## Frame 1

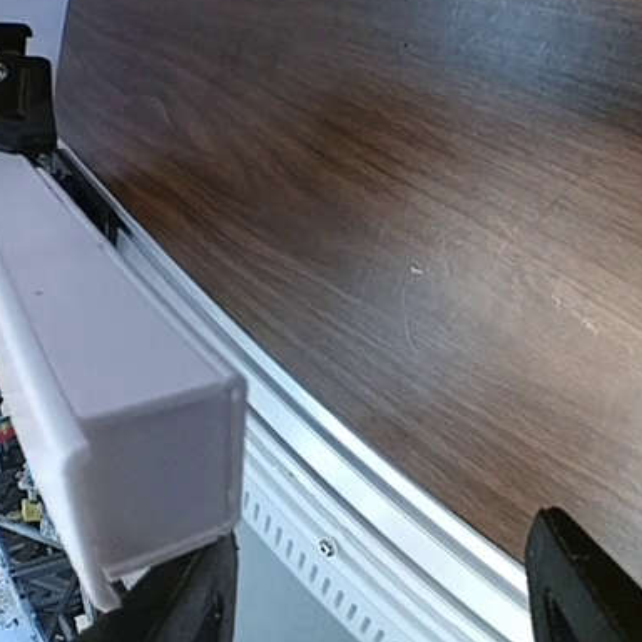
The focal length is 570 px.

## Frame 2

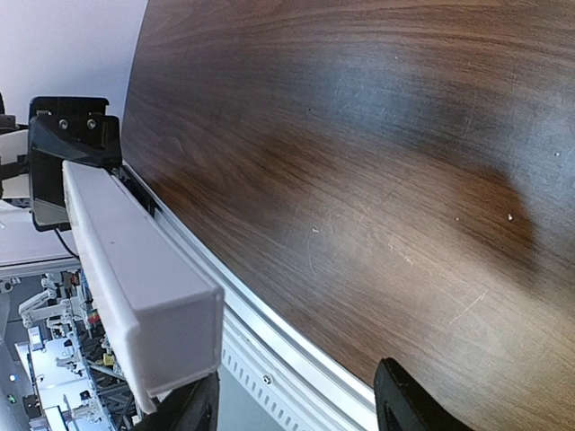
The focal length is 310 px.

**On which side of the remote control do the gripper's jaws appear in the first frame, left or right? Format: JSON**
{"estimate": "right"}

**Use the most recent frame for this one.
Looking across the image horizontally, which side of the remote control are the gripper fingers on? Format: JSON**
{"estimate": "right"}

